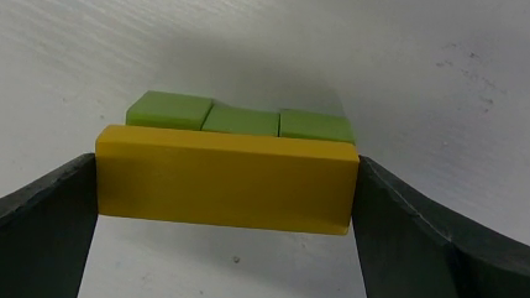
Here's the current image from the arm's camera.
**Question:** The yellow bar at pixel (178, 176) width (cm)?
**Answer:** 3

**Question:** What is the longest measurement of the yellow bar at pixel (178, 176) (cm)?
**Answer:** 7

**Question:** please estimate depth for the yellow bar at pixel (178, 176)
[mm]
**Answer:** 140

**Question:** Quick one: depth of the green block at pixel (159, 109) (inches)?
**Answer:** 6

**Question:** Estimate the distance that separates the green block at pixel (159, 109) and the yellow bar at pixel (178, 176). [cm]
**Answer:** 3

